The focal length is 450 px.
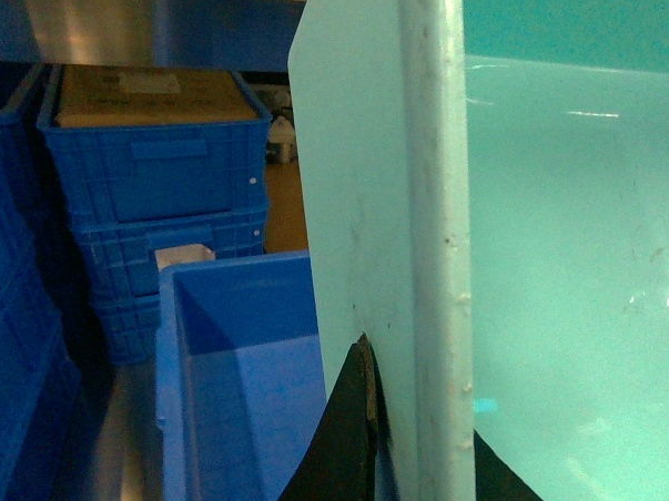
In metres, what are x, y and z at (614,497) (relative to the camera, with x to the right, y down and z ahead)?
(0.105, 0.093, 0.166)

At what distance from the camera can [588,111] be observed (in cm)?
19.3

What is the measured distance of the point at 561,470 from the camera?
165mm

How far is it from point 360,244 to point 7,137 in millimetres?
693

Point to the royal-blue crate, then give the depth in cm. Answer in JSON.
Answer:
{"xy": [241, 391], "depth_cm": 63.5}

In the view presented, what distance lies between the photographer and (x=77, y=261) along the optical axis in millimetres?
793

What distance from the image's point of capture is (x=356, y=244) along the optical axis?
95mm

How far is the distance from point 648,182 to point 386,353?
0.182m

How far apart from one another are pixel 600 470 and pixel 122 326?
78.4cm

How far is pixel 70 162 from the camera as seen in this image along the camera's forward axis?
24.40 inches

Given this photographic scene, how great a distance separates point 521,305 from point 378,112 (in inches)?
4.91

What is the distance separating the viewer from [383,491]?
0.262ft

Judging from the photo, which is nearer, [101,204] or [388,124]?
[388,124]

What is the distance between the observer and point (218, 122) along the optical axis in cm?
66.3

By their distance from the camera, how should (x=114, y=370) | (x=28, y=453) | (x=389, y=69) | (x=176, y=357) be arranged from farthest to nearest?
1. (x=114, y=370)
2. (x=28, y=453)
3. (x=176, y=357)
4. (x=389, y=69)

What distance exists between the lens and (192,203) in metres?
0.714

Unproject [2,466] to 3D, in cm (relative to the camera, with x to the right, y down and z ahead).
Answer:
(-40.3, 26.4, 55.0)

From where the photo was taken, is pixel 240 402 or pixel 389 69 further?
pixel 240 402
